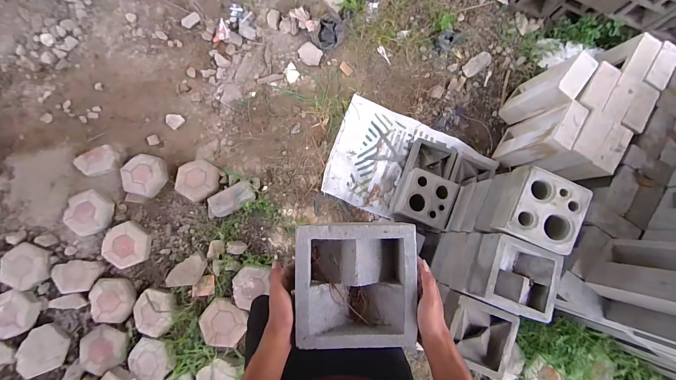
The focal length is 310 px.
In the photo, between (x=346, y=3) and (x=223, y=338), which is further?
(x=346, y=3)

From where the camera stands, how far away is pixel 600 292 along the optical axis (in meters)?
1.203

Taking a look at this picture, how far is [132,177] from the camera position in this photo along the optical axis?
1538 millimetres

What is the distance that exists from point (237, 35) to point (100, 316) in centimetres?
156.1

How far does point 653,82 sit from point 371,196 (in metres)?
1.250

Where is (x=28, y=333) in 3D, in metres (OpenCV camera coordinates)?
(-1.387, 0.641, 1.388)

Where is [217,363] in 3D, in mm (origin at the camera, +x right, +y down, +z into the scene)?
(-521, 755, 1345)

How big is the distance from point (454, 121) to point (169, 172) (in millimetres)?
1488

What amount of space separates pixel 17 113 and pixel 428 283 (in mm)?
2195

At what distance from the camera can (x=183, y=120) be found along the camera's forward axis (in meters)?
1.652

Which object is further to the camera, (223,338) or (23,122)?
(23,122)

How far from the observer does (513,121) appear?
159.7 centimetres

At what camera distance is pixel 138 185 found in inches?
60.51

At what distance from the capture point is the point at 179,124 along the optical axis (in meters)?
1.644

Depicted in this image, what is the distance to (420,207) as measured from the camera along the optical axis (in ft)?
4.251

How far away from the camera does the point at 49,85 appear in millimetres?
1651

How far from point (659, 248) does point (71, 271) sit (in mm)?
2284

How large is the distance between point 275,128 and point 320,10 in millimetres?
677

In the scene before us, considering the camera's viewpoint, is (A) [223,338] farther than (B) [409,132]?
No

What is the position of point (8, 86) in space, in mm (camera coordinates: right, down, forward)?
(-1742, -545, 1638)

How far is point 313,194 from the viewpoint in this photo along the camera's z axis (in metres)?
1.538

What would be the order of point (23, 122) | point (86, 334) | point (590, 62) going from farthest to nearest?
point (23, 122), point (86, 334), point (590, 62)

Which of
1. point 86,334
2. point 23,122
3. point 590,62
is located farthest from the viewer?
point 23,122
